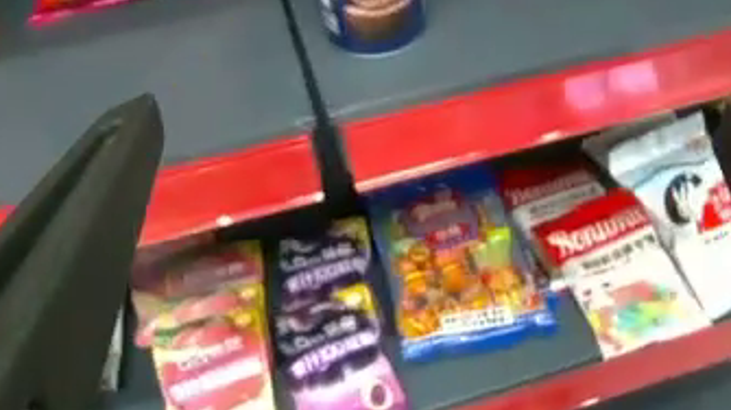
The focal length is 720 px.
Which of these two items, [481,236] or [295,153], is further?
[481,236]

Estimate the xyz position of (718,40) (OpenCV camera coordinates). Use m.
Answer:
(0.216, -0.101, 0.423)

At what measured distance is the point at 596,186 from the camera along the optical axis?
83.8cm

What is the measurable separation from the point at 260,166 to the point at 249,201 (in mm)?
22

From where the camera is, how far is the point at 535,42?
0.433 metres

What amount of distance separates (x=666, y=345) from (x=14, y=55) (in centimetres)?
66.1

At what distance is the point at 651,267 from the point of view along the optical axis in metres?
0.771

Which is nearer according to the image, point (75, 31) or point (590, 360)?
point (75, 31)

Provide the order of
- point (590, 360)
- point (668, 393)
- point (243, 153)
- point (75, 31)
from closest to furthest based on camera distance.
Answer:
point (243, 153), point (75, 31), point (590, 360), point (668, 393)

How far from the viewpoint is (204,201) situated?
1.334ft

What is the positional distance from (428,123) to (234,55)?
14.2 cm

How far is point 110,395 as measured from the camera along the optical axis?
2.512 feet

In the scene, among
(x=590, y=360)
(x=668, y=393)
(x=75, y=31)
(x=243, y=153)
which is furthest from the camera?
(x=668, y=393)

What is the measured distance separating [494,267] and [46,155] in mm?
499

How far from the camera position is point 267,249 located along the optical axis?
849 mm

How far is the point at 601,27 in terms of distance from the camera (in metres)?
0.436

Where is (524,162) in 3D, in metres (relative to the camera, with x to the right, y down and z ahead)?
(0.200, -0.054, 0.888)

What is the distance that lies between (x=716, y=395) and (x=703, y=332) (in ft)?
1.474

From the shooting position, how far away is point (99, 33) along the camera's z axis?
0.501 metres

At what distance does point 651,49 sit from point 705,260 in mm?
441

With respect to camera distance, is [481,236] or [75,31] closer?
[75,31]

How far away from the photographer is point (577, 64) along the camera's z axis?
0.417 metres

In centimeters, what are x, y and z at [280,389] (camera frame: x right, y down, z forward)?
(-8.4, 18.4, 74.4)
